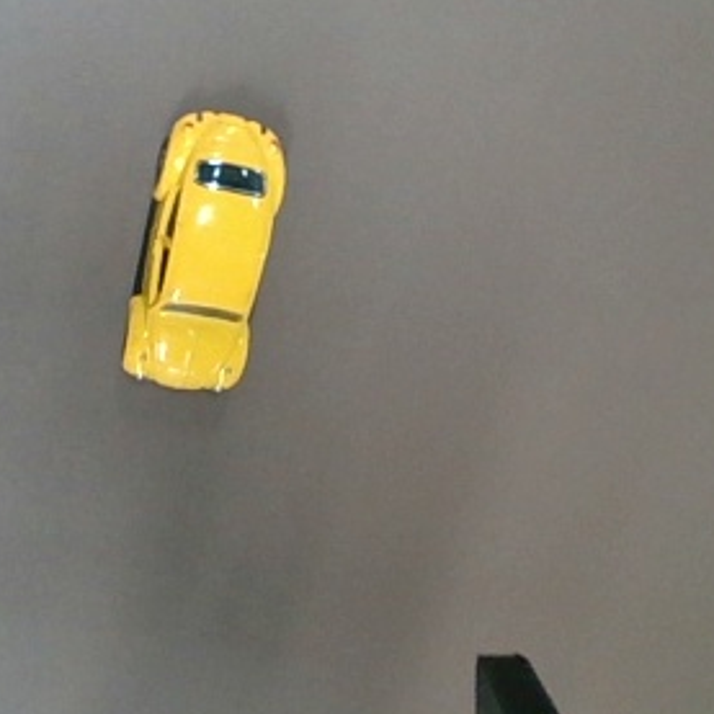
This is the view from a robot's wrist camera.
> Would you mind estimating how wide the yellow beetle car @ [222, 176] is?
The yellow beetle car @ [222, 176]: about 46 millimetres.
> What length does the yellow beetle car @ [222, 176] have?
Roughly 108 millimetres.
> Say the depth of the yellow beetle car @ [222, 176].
Roughly 363 millimetres from the viewpoint.
